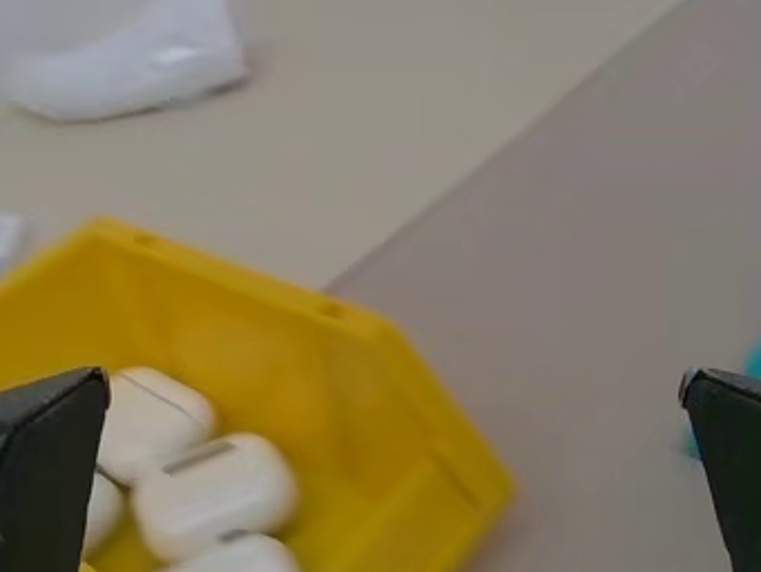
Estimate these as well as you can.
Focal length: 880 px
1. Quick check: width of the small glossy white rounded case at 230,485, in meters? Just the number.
0.048
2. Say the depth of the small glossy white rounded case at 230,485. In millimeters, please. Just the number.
267
